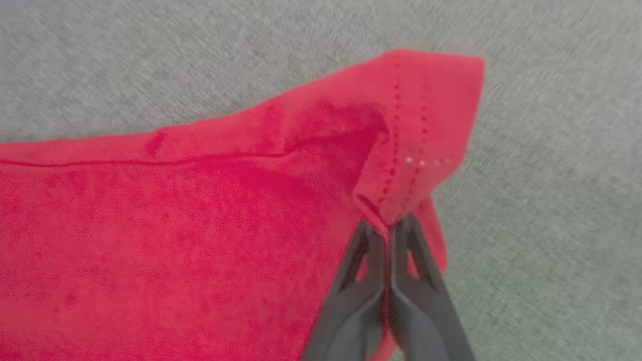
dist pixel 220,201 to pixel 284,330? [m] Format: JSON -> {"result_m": 0.048}
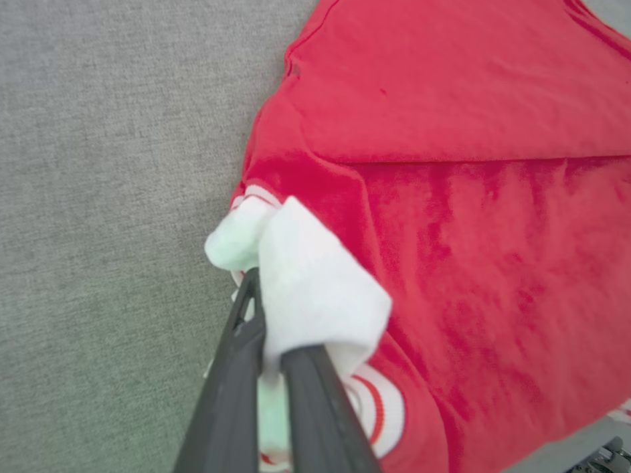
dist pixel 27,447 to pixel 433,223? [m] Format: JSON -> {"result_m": 0.187}
